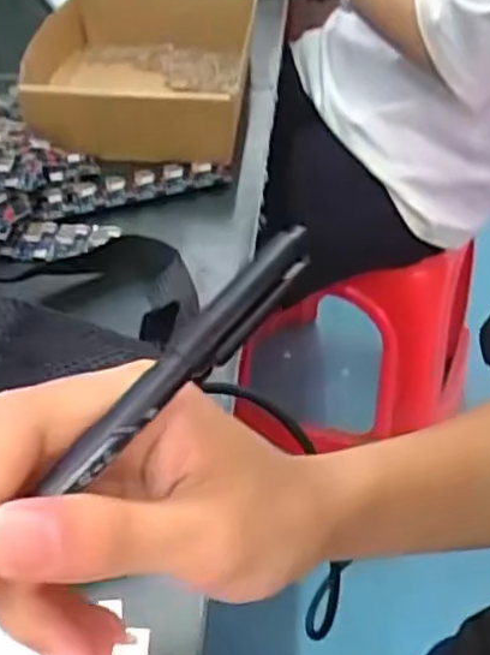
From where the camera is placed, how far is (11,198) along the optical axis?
1.569ft

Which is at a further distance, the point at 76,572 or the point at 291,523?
the point at 291,523

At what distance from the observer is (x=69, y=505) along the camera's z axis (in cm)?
17.3

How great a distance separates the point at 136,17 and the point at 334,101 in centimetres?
25.6

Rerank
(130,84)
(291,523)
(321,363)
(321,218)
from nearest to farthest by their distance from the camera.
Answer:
(291,523)
(130,84)
(321,218)
(321,363)

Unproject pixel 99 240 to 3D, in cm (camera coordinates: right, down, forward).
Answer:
(-9.2, -5.4, 47.9)

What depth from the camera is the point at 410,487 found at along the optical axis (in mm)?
274

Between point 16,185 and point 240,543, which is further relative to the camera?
point 16,185

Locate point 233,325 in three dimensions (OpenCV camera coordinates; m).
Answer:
(-0.003, 0.000, 0.195)

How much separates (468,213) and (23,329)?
0.646 metres

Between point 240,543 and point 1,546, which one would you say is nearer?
point 1,546

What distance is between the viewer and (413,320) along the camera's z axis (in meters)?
1.035

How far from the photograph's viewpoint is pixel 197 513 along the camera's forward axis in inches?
7.52

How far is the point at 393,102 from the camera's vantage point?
0.843 meters

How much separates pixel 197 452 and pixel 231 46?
583mm

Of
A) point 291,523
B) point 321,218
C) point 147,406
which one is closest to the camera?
point 147,406

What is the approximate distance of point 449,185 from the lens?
0.862m

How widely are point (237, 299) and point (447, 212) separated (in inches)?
28.39

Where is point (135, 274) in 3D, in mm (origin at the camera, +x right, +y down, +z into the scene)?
(-68, -33, 471)

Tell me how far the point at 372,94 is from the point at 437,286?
11.06 inches

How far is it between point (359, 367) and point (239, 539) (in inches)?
54.65

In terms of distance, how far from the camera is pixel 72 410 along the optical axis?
18.5 cm

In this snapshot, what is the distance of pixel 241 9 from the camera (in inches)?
26.81
